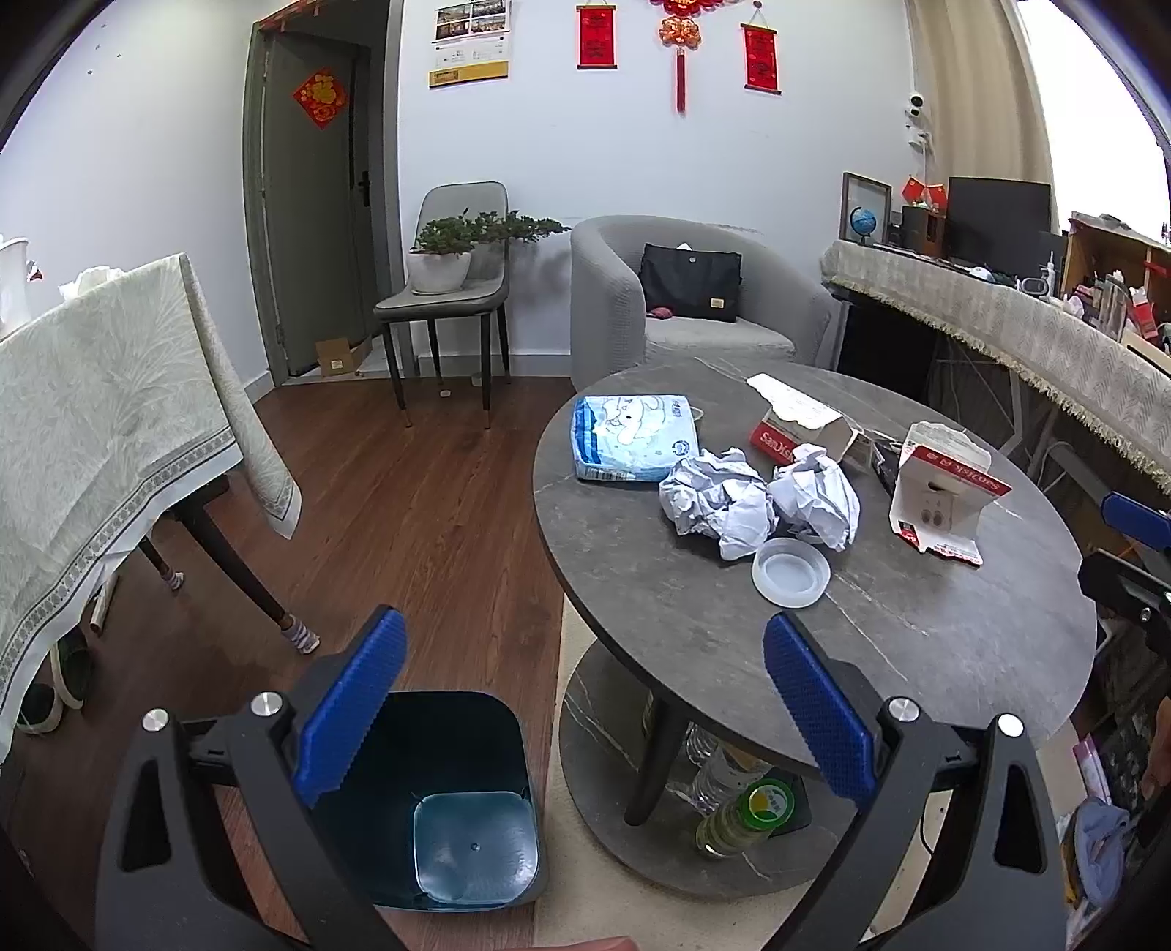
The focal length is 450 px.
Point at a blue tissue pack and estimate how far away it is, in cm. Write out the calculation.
Location: (632, 437)
Edge pixels: (571, 441), (697, 438)
Span in the image = √((697 - 571)² + (441 - 438)²) = 126 px
Physical span ≈ 7.8 cm
Distance from the camera = focal length · physical span / span in the image = 450 · 7.8 / 126 = 27.9 cm
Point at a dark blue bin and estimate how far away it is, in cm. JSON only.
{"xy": [440, 806], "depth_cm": 49.7}
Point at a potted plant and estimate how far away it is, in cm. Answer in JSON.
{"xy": [446, 257], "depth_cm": 124.8}
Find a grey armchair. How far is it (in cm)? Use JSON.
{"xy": [782, 292], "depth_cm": 116.7}
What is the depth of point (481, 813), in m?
0.494
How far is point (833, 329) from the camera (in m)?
1.434
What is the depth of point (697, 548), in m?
0.227
